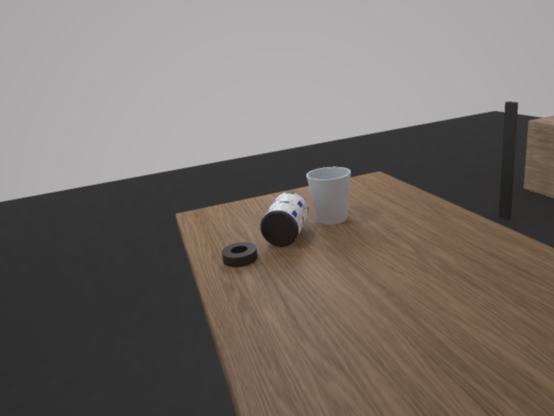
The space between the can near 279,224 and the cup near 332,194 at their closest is 0.7 inches.
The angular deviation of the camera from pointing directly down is 70 deg.
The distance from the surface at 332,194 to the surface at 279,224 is 5.4 inches.
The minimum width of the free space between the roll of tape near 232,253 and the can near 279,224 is 1.0 inches.
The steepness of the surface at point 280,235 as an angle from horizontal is 90 deg.
